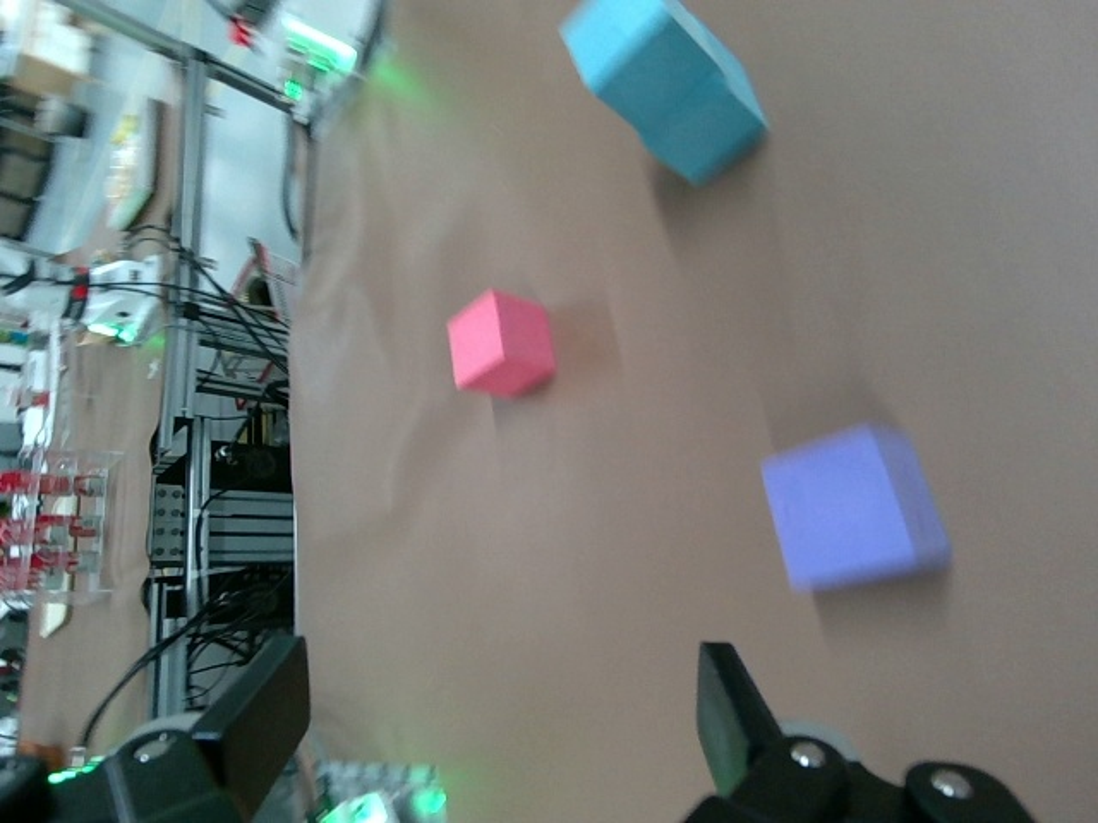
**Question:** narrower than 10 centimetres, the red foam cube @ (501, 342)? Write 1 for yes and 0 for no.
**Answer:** 1

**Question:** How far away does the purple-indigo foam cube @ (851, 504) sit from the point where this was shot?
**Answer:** Around 30.0 centimetres

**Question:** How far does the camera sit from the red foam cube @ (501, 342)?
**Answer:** Around 49.5 centimetres

